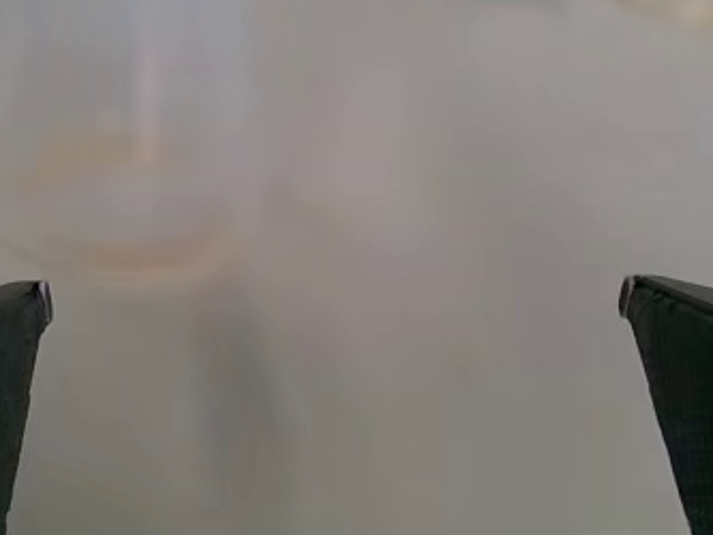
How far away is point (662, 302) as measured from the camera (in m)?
0.096

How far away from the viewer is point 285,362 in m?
0.223

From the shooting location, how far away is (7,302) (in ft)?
0.296

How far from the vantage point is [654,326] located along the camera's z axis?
99 mm
